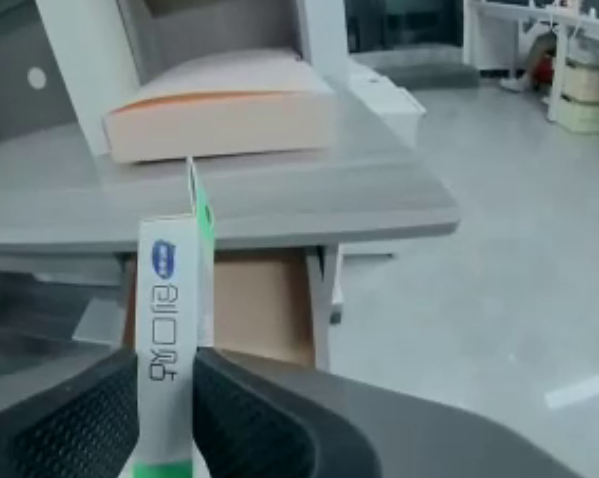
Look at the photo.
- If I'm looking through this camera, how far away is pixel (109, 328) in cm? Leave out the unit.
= 64.7
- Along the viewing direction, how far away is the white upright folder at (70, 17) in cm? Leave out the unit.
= 24.7
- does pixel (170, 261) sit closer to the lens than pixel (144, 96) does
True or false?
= true
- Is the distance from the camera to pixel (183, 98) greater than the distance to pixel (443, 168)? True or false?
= false
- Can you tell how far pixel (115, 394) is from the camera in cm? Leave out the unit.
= 8.7
